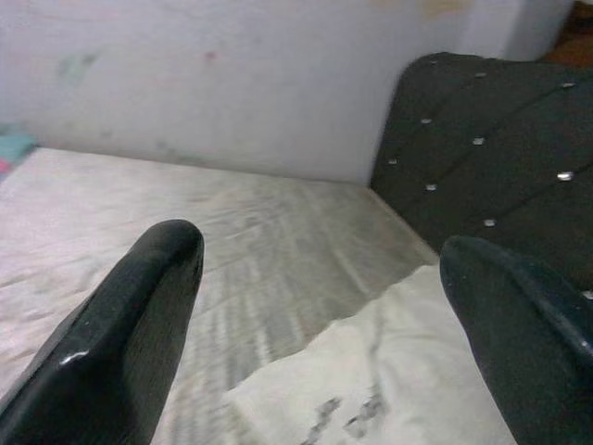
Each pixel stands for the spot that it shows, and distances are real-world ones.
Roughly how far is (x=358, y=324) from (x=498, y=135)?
68.1cm

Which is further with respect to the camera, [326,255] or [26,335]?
[326,255]

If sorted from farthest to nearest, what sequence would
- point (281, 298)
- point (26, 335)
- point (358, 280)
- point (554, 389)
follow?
point (358, 280), point (281, 298), point (26, 335), point (554, 389)

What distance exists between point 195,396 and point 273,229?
58.1 centimetres

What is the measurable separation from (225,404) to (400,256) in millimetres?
694

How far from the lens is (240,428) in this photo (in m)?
0.513

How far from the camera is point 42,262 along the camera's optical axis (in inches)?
29.02

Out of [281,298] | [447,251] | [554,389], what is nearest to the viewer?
[554,389]

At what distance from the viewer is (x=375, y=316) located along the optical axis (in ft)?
1.857

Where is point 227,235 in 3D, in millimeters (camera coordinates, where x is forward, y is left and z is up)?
(988, 193, -39)

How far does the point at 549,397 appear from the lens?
2.57 inches

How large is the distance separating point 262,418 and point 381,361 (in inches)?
6.95

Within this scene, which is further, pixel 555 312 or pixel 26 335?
pixel 26 335

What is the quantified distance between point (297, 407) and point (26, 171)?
104.9 cm

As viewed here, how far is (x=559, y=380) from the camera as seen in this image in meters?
0.063

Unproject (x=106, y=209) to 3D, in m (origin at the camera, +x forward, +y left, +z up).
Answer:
(0.970, 0.505, 0.026)

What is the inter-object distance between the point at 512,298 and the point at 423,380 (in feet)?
1.441

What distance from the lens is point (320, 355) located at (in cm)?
51.6

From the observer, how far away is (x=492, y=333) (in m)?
0.082

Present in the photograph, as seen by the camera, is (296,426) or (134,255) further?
(296,426)

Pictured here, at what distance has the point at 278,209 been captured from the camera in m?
1.204

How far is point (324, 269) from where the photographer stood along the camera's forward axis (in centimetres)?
93.7

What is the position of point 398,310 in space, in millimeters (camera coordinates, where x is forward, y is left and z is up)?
(583, -151, -139)
